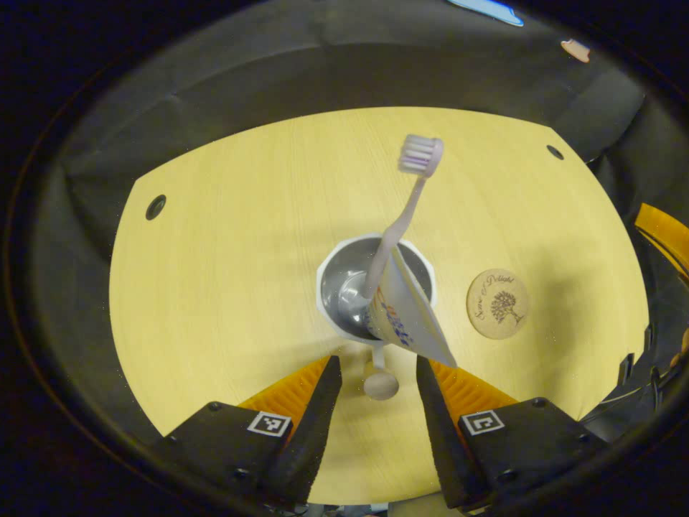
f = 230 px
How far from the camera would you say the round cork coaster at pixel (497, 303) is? 231 mm
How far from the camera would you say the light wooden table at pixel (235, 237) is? 289 mm
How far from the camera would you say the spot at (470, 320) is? 230 mm
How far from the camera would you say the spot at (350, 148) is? 343 mm
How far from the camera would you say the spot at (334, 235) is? 279 mm
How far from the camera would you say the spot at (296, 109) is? 376 mm
